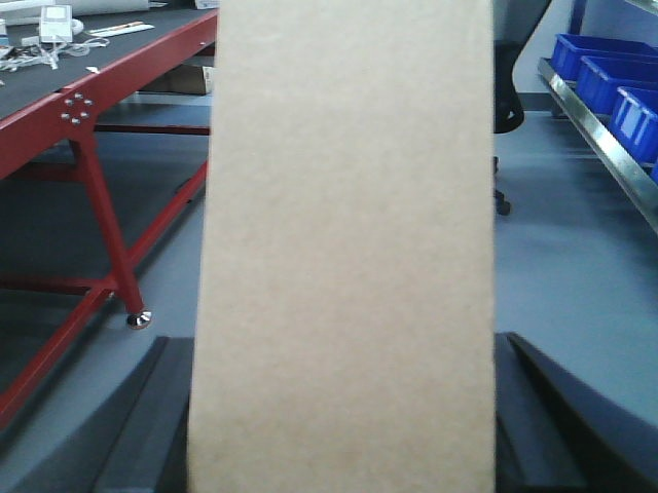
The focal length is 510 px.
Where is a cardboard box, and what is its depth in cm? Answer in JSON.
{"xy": [344, 205], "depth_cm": 7.8}
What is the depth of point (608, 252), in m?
1.988
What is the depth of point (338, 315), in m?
0.077
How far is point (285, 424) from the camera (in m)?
0.076
